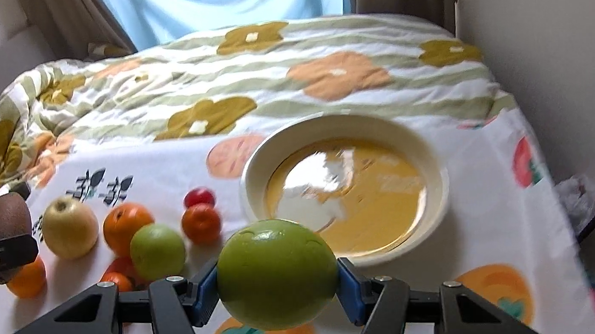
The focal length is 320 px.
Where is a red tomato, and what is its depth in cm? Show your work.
Location: (202, 224)
Edges: (201, 203), (201, 244)
Span in pixels = 244 - 203 = 41 px
Physical span ≈ 3.9 cm
Distance = focal length × physical span / span in pixels = 320 × 3.9 / 41 = 30.4 cm
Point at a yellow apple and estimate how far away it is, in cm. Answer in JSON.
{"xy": [70, 221], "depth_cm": 29.5}
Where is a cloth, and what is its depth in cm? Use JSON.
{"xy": [502, 239], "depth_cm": 24.7}
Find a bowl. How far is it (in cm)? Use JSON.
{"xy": [313, 129], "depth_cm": 36.6}
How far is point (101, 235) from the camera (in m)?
0.340
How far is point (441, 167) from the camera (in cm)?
27.7
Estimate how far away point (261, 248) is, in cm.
11.6
